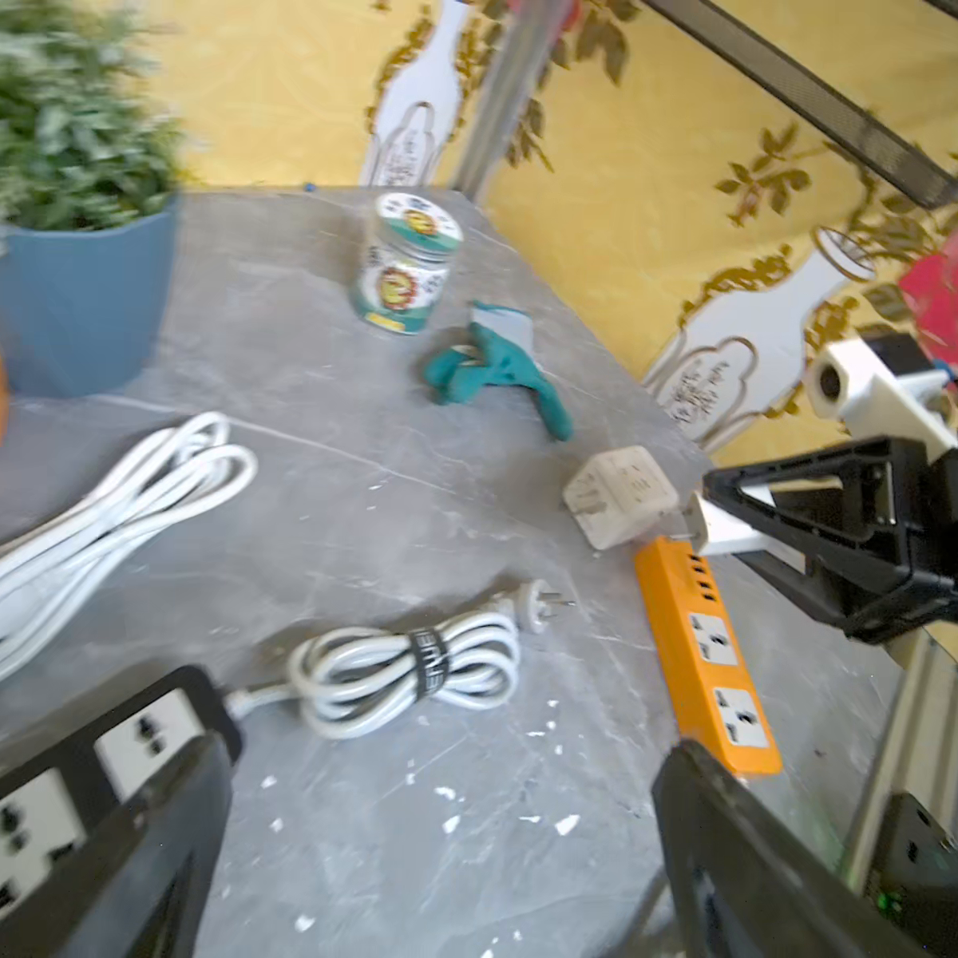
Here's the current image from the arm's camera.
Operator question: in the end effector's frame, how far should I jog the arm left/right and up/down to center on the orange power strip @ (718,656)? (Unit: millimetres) right by 199 mm / down by 194 mm
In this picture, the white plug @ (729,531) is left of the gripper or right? right
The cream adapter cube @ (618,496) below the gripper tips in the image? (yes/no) no
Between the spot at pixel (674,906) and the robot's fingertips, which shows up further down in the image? the spot at pixel (674,906)
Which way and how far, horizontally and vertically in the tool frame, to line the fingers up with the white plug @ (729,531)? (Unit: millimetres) right by 133 mm / down by 46 mm
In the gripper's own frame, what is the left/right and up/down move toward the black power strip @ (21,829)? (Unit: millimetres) left by 152 mm / down by 112 mm
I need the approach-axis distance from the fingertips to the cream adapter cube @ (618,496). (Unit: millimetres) ~285 mm
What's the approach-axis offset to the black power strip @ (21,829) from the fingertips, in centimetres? ~5.6 cm
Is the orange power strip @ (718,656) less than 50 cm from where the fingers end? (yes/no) yes
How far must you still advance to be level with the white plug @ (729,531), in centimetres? ~14.1 cm
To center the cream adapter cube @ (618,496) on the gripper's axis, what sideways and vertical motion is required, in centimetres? right by 13.7 cm / down by 11.3 cm
